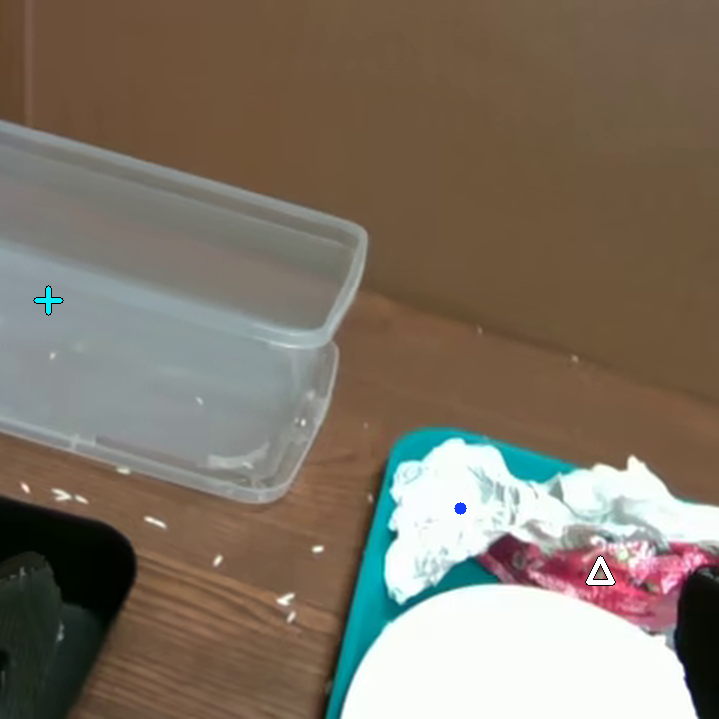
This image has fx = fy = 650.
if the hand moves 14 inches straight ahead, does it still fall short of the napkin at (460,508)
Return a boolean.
False
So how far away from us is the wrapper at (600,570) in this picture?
13.0 inches.
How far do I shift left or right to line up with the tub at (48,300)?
Left 6.0 inches.
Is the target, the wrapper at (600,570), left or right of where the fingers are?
Right.
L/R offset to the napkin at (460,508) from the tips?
Right 1.9 inches.
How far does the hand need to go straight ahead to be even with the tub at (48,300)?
8.5 inches.
